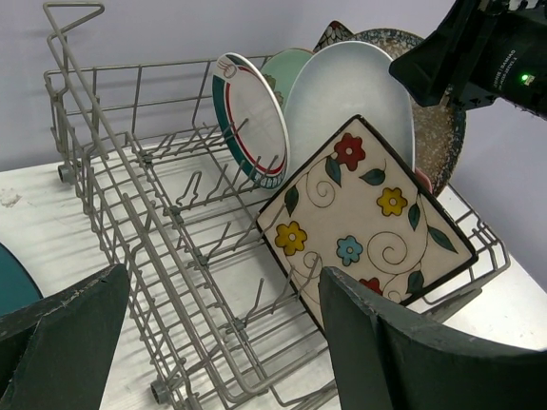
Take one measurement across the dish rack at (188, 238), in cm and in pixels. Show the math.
Real span ≈ 25.6 cm
Opposite edges: (102, 249), (255, 184)
Span in the image = √((255 − 102)² + (249 − 184)²) = 166 px
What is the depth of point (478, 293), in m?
0.381
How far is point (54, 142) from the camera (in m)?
0.551
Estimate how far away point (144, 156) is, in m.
0.574
